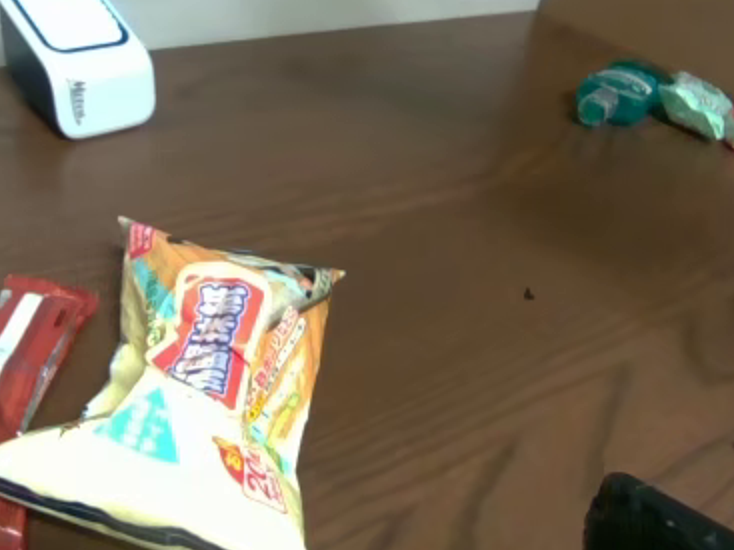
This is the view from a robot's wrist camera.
camera depth of point (679, 19) - 93 cm
camera distance point (521, 63) minus point (275, 467) - 60 cm
depth of point (387, 387) - 37 cm
